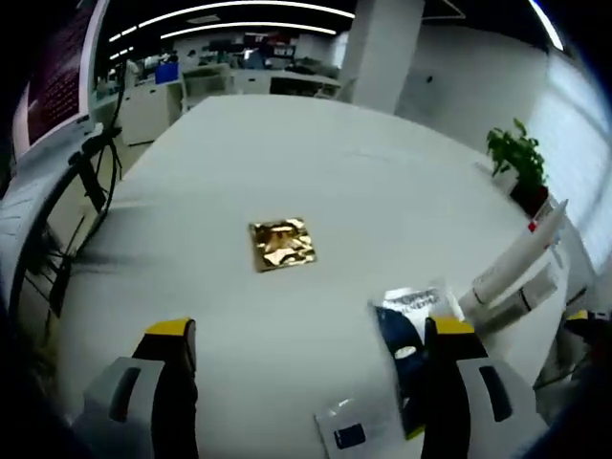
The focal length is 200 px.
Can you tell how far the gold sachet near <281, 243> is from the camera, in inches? 8.6 in.
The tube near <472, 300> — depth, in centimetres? 16.8 cm.
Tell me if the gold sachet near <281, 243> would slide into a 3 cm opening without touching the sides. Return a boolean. False
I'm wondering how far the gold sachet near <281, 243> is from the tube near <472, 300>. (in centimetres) 23.5 cm.
